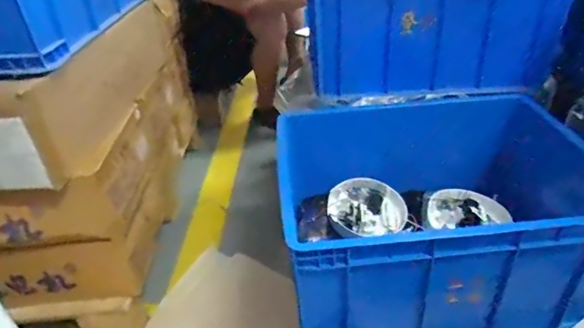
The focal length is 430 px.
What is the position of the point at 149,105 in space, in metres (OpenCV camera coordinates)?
(-0.335, -0.138, 1.045)

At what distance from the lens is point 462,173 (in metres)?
1.02

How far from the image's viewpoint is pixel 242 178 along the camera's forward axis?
1409 mm

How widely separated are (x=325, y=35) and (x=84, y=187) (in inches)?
21.46

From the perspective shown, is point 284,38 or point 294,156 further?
point 284,38

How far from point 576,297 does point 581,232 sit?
0.16 meters

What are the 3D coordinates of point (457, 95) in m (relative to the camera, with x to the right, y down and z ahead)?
(0.359, -0.148, 0.913)

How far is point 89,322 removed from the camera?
2.862 ft

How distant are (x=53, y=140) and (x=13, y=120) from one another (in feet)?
0.23

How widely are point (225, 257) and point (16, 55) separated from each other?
63.8 cm

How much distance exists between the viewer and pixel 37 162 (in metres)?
0.66

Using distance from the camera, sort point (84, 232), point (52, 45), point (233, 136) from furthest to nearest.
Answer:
point (233, 136), point (84, 232), point (52, 45)

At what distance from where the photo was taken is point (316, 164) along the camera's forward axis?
1036mm

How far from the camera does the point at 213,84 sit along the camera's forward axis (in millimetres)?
1725

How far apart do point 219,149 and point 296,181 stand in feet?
2.83

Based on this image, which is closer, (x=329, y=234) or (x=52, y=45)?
(x=52, y=45)

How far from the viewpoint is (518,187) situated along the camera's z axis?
97.8cm

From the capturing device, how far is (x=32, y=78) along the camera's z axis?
25.88 inches

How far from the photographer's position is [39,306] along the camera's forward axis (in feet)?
2.77

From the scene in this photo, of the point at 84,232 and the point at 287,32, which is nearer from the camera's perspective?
the point at 84,232

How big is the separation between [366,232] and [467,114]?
0.34 meters

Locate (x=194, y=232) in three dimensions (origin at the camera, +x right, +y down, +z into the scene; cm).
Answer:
(-25.6, 18.3, 114.3)

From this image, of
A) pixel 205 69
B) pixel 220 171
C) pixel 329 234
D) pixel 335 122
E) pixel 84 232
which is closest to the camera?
pixel 84 232
